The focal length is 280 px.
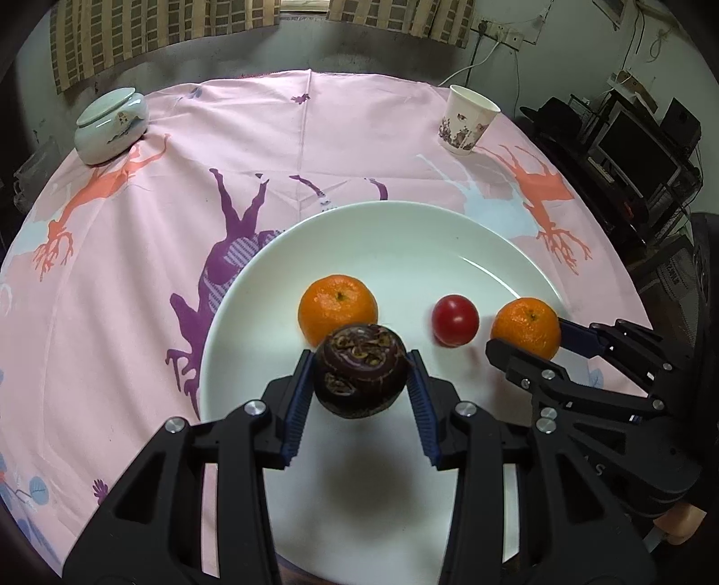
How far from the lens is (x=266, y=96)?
34.2 centimetres

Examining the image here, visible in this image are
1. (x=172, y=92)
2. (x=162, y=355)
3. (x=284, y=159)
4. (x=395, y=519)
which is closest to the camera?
(x=395, y=519)

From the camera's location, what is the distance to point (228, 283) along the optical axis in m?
0.180

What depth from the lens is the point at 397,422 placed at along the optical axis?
14.7 cm

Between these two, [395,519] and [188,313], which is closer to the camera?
[395,519]

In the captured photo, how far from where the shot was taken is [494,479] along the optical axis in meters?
0.047

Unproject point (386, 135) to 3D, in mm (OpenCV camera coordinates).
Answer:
(34, -194, 320)

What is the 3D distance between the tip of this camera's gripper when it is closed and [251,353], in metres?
0.061

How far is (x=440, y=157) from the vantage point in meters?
0.310

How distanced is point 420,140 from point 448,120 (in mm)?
48

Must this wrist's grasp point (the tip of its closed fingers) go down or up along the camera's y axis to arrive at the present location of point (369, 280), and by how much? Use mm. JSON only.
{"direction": "up", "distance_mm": 39}

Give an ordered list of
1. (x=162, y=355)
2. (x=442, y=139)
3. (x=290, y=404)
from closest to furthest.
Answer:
(x=290, y=404), (x=162, y=355), (x=442, y=139)

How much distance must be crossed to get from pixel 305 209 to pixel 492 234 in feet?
0.515

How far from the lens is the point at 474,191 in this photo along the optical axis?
27.9cm

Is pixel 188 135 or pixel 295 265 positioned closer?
pixel 295 265

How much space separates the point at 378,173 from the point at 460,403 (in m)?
0.249

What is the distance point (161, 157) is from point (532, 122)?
1313 mm

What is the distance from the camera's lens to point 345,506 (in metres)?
0.115

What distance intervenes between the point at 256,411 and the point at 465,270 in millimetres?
182

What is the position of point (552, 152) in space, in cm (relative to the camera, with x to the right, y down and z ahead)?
(76.2, -52.8, 80.2)

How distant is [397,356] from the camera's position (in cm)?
10.9

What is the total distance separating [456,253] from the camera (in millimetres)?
209

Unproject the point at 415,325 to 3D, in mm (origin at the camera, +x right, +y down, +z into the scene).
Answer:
(38, 26, 181)

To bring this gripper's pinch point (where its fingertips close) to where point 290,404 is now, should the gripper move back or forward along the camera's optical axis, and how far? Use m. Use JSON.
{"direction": "back", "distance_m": 0.049}

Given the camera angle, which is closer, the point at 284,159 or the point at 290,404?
the point at 290,404

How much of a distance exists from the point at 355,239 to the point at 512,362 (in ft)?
0.424

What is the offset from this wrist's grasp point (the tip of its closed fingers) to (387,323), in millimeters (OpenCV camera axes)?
(18, -10, 48)
